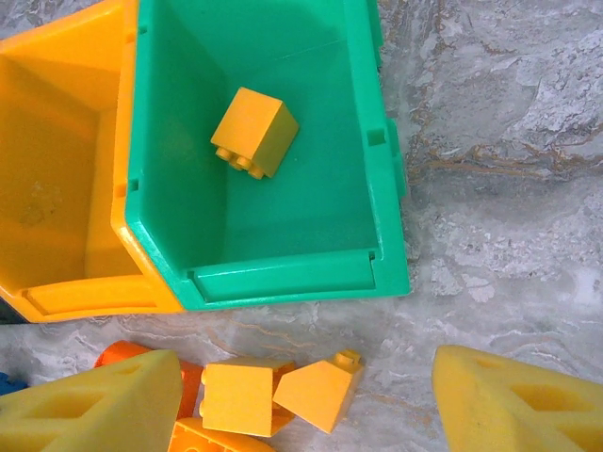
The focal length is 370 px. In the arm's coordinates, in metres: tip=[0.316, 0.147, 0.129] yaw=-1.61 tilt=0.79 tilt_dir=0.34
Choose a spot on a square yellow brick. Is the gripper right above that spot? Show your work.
Square yellow brick: pixel (240, 396)
Going straight down, the gripper lands at: (381, 346)
Error right in the picture ≈ -0.065 m
Error up in the picture ≈ -0.023 m
Picture right, in the arm's axes = (cos(yaw), sin(yaw)) = (cos(-1.61), sin(-1.61)) = (-0.039, -0.999)
Picture up, in the arm's axes = (-sin(yaw), cos(yaw)) = (0.999, -0.039)
Move = error right × picture right + error up × picture up = -0.065 × (-0.039, -0.999) + (-0.023) × (0.999, -0.039) = (-0.020, 0.066) m
Target = tip + move = (0.316, 0.147) + (-0.020, 0.066) = (0.296, 0.213) m
Distance to move = √((-0.020)² + 0.066²) = 0.069 m
Lined up (within 0.02 m)? 0.069 ≥ 0.02, so no
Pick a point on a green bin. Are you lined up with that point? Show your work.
Green bin: pixel (284, 273)
Going straight down, the gripper lands at: (381, 346)
Error right in the picture ≈ -0.036 m
Error up in the picture ≈ 0.036 m
Picture right, in the arm's axes = (cos(yaw), sin(yaw)) = (cos(-1.61), sin(-1.61)) = (-0.039, -0.999)
Picture up, in the arm's axes = (-sin(yaw), cos(yaw)) = (0.999, -0.039)
Move = error right × picture right + error up × picture up = -0.036 × (-0.039, -0.999) + 0.036 × (0.999, -0.039) = (0.037, 0.035) m
Target = tip + move = (0.316, 0.147) + (0.037, 0.035) = (0.353, 0.182) m
Distance to move = √(0.037² + 0.035²) = 0.051 m
Lined up (within 0.02 m)? 0.051 ≥ 0.02, so no
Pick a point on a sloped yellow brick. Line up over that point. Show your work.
Sloped yellow brick: pixel (320, 390)
Going straight down, the gripper lands at: (381, 346)
Error right in the picture ≈ -0.023 m
Error up in the picture ≈ -0.018 m
Picture right, in the arm's axes = (cos(yaw), sin(yaw)) = (cos(-1.61), sin(-1.61)) = (-0.039, -0.999)
Picture up, in the arm's axes = (-sin(yaw), cos(yaw)) = (0.999, -0.039)
Move = error right × picture right + error up × picture up = -0.023 × (-0.039, -0.999) + (-0.018) × (0.999, -0.039) = (-0.017, 0.024) m
Target = tip + move = (0.316, 0.147) + (-0.017, 0.024) = (0.299, 0.171) m
Distance to move = √((-0.017)² + 0.024²) = 0.029 m
Lined up already (within 0.02 m)? 0.029 ≥ 0.02, so no
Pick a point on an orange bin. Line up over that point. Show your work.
Orange bin: pixel (57, 169)
Going straight down, the gripper lands at: (381, 346)
Error right in the picture ≈ -0.213 m
Error up in the picture ≈ 0.122 m
Picture right, in the arm's axes = (cos(yaw), sin(yaw)) = (cos(-1.61), sin(-1.61)) = (-0.039, -0.999)
Picture up, in the arm's axes = (-sin(yaw), cos(yaw)) = (0.999, -0.039)
Move = error right × picture right + error up × picture up = -0.213 × (-0.039, -0.999) + 0.122 × (0.999, -0.039) = (0.130, 0.208) m
Target = tip + move = (0.316, 0.147) + (0.130, 0.208) = (0.446, 0.355) m
Distance to move = √(0.130² + 0.208²) = 0.245 m
Lined up already (within 0.02 m)? 0.245 ≥ 0.02, so no
